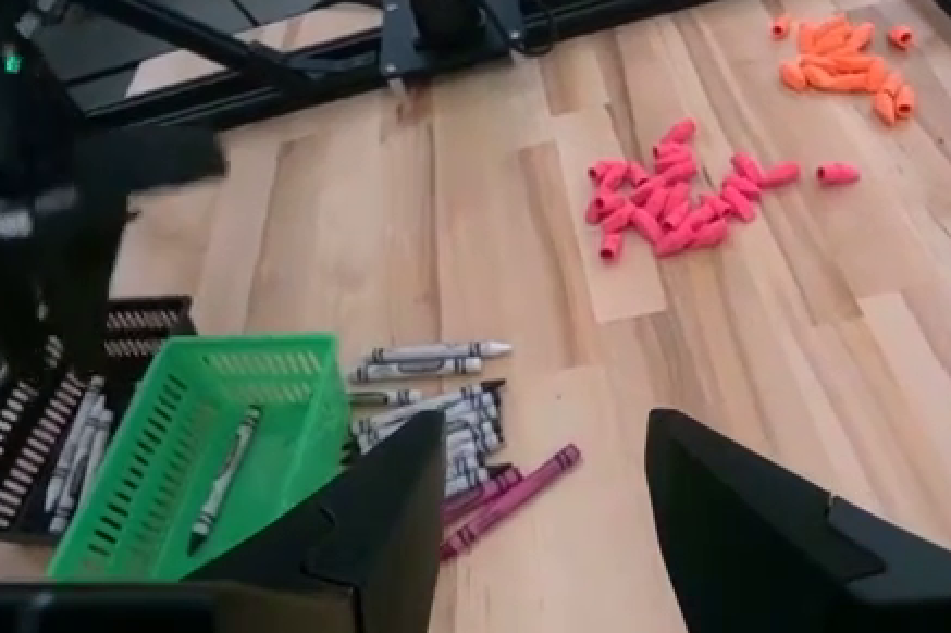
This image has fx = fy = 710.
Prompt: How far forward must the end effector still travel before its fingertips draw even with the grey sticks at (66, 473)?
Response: 26.7 centimetres

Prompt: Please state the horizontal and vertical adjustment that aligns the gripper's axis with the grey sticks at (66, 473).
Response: Left 26.4 centimetres, down 18.3 centimetres

